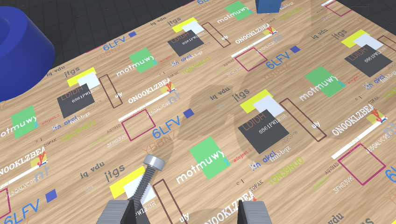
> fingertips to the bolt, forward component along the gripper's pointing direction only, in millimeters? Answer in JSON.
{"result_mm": 62}
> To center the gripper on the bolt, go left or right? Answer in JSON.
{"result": "left"}
